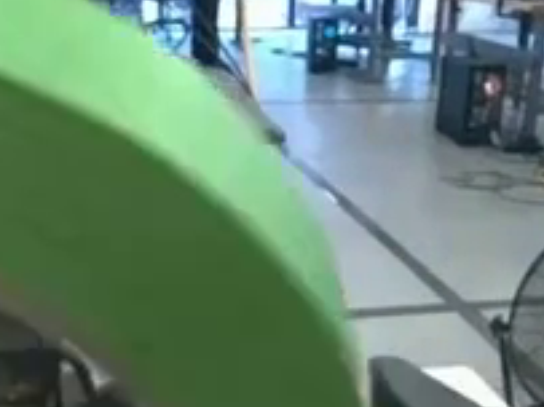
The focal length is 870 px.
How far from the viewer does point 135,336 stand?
0.082 meters

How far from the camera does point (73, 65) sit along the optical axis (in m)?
0.077

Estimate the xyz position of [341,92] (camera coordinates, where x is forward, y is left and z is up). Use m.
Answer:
(5.813, -0.435, 0.721)

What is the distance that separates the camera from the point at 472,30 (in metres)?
5.421

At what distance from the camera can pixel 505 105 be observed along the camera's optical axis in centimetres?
503.8

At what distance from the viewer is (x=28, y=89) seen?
2.77 inches

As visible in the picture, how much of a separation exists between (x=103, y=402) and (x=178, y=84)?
3.4 cm

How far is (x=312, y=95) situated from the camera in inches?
224.66

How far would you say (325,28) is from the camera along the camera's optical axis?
561.8 centimetres

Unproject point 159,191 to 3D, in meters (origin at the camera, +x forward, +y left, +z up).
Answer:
(0.075, 0.010, 0.001)

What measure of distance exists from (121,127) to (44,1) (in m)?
0.020

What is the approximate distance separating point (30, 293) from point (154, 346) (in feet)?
0.042

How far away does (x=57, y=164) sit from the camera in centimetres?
7.3

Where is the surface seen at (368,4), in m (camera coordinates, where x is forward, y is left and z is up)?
(5.608, -0.584, 1.246)

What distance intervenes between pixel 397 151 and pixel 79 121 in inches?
195.38

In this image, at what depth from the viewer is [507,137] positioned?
198.39 inches
